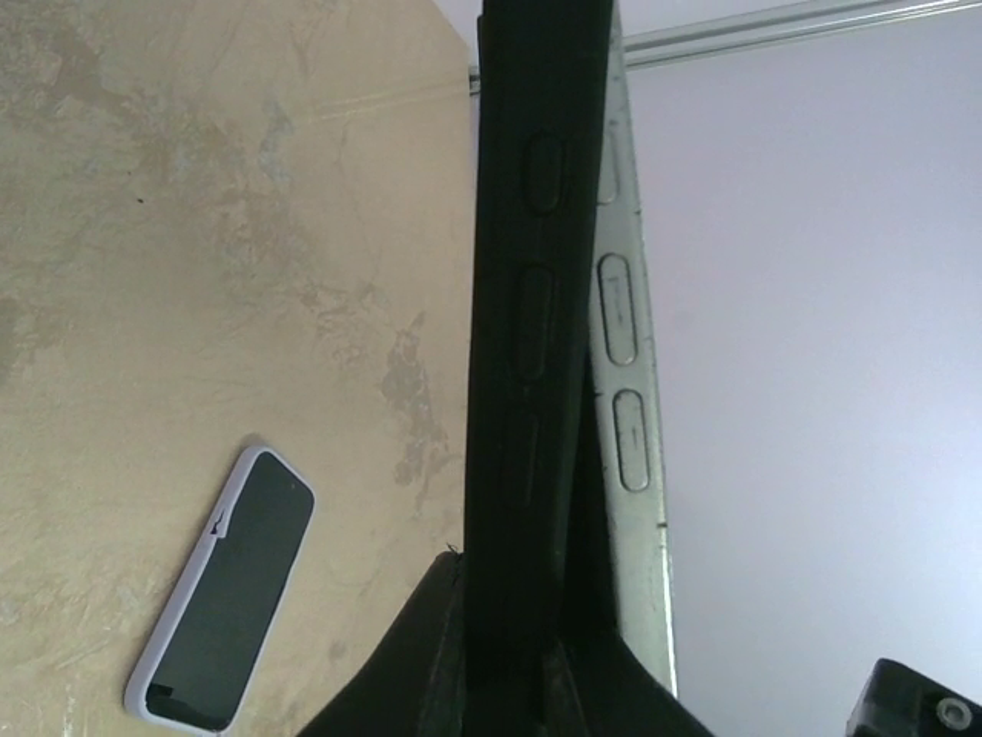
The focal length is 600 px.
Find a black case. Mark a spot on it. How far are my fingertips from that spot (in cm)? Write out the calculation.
Where the fingertips would meet: at (501, 582), depth ≈ 9.5 cm
Black case: at (530, 307), depth ≈ 5.8 cm
Ahead = object depth − fingertip depth = 5.8 − 9.5 = -3.7 cm
Right of the fingertips ≈ 0.2 cm
Down from the fingertips ≈ -4.0 cm
Total distance = √(ahead² + right² + down²) = √((-3.7)² + 0.2² + (-4.0)²) = 5.5 cm
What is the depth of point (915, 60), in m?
0.655
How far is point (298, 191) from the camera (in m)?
0.422
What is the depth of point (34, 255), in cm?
25.0
